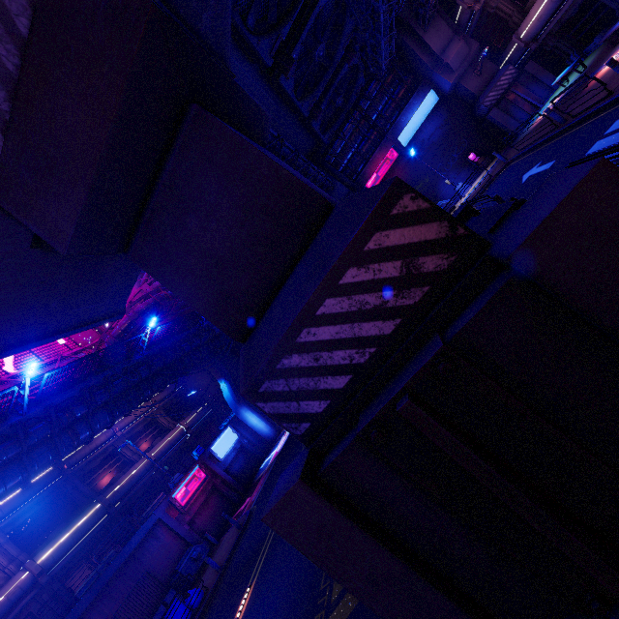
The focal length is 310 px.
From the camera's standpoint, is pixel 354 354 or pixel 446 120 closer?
pixel 354 354

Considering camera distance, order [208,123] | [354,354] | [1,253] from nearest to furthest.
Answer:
[354,354] < [208,123] < [1,253]

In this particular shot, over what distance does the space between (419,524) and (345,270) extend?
97.2 inches

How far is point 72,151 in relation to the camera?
326cm

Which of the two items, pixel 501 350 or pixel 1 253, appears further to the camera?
pixel 1 253

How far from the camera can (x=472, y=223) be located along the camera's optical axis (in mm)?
4234

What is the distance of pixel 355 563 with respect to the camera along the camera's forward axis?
9.80 feet

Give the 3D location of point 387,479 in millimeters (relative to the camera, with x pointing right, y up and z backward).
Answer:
(718, -1566, -2855)

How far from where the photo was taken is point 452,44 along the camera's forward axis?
22.9 m

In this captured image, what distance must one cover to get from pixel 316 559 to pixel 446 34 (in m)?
31.4

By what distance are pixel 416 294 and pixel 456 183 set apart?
30632 millimetres

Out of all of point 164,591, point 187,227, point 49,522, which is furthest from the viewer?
point 49,522

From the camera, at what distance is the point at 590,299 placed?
199 centimetres

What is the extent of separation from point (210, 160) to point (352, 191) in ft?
86.3

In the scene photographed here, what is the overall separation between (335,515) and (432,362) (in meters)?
1.76

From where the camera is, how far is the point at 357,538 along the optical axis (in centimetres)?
291

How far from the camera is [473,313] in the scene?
234cm

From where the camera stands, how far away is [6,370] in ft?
88.4

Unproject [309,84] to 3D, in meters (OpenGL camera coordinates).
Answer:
(0.03, 12.51, -17.22)

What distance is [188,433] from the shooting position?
33.5m

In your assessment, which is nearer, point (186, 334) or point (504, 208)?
point (504, 208)

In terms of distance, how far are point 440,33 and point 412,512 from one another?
30.7 meters

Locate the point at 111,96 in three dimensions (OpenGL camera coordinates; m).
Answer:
(-1.92, 2.07, -3.01)
